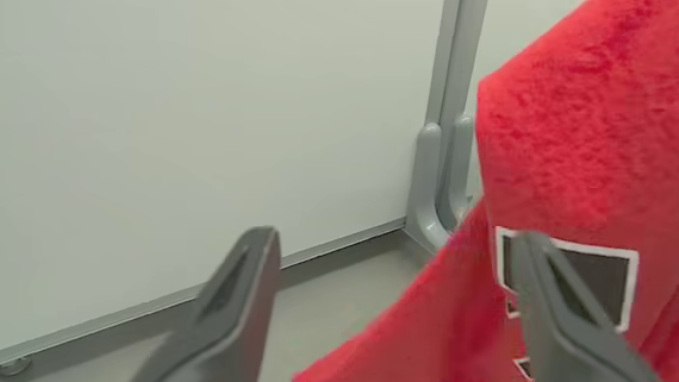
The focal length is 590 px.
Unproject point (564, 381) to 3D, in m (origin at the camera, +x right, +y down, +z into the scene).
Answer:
(0.032, 0.027, 0.079)

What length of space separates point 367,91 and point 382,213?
20.5cm

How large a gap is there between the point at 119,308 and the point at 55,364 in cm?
11.5

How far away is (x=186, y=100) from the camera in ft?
1.966

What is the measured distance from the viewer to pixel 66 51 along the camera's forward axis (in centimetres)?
51.5

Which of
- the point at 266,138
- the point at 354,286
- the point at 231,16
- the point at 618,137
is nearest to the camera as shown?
the point at 618,137

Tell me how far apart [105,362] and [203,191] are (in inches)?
9.80

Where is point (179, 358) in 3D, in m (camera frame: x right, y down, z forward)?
(-0.021, 0.022, 0.077)

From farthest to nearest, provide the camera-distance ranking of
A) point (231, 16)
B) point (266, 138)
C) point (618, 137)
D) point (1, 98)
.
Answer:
point (266, 138) → point (231, 16) → point (1, 98) → point (618, 137)

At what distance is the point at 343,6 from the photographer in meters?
0.649

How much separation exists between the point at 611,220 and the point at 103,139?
526 mm

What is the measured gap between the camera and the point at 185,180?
25.28 inches

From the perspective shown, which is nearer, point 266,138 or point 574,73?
point 574,73

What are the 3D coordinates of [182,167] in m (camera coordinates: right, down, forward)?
(-0.166, -0.026, 0.633)

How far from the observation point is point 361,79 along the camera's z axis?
0.713m

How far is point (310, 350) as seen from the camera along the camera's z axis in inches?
29.09

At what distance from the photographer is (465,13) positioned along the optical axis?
75.9 centimetres

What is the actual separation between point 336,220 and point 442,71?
0.251 m

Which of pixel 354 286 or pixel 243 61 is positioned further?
pixel 354 286

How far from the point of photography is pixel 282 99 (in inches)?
26.10

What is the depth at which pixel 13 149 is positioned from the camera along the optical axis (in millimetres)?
529

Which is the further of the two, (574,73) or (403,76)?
(403,76)
